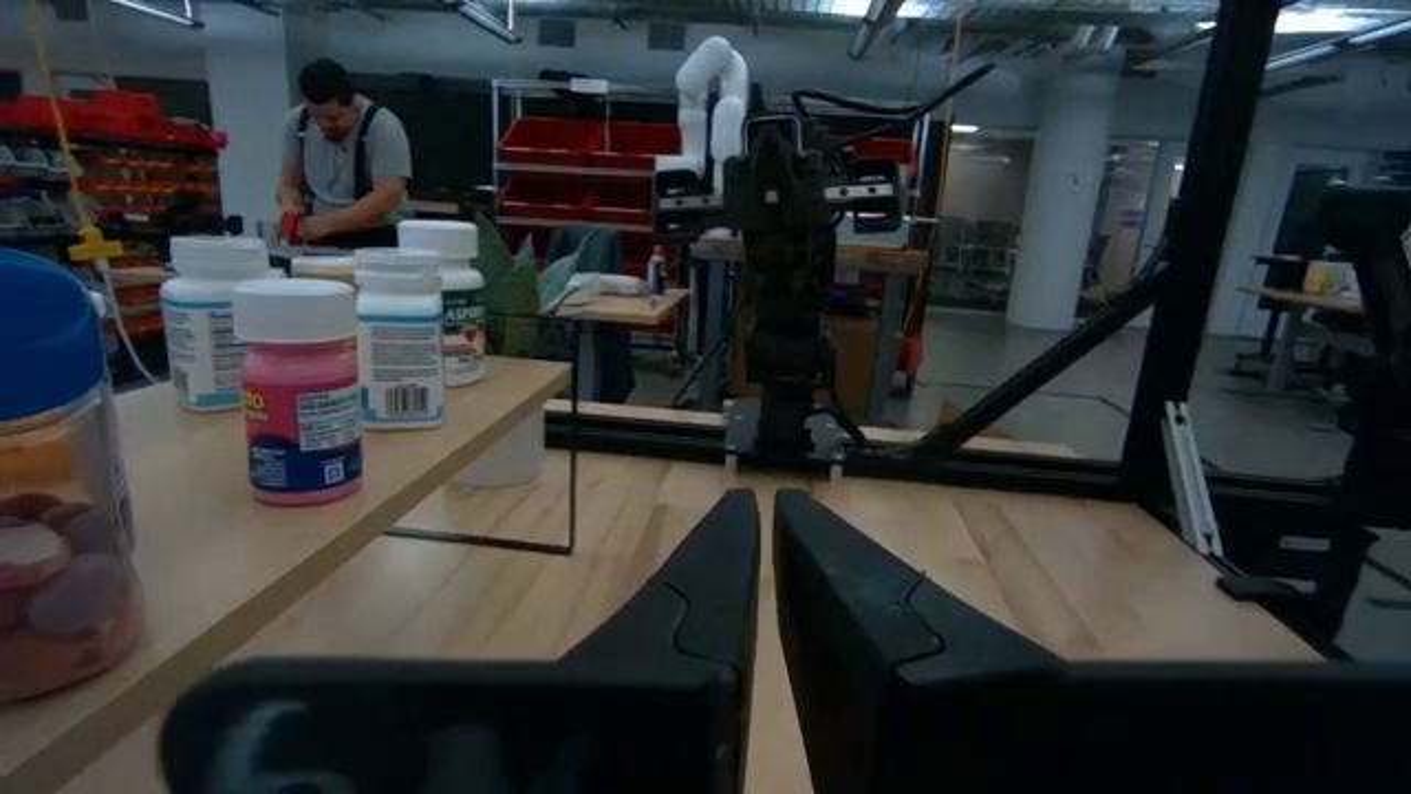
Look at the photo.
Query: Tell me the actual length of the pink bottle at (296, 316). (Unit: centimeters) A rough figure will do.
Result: 8
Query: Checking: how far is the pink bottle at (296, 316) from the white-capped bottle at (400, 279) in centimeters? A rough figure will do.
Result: 9
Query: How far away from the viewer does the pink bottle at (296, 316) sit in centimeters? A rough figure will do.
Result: 24
